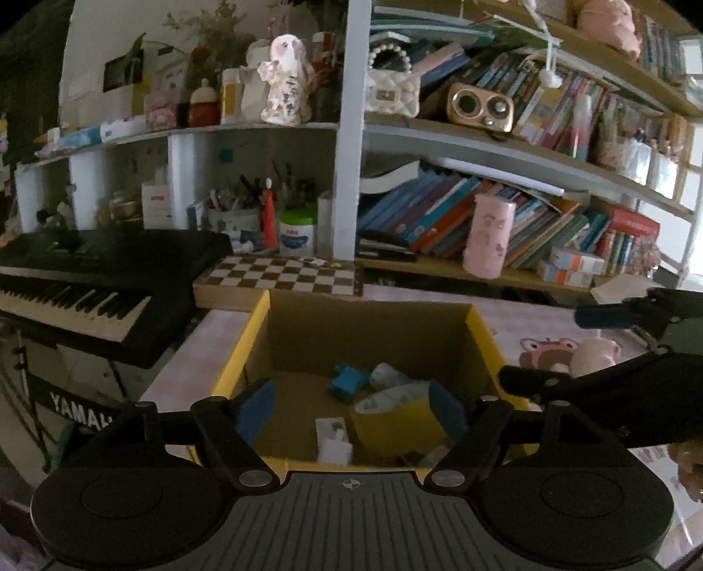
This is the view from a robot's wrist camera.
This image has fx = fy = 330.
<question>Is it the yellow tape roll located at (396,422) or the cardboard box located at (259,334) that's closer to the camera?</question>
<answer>yellow tape roll</answer>
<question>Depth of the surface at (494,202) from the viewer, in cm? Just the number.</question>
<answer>56.8</answer>
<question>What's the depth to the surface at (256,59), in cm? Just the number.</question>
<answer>42.4</answer>
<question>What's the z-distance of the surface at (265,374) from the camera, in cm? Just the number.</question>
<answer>35.8</answer>
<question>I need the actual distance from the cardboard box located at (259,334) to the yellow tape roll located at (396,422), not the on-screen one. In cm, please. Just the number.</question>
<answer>15.8</answer>
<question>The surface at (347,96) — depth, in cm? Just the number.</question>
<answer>48.6</answer>
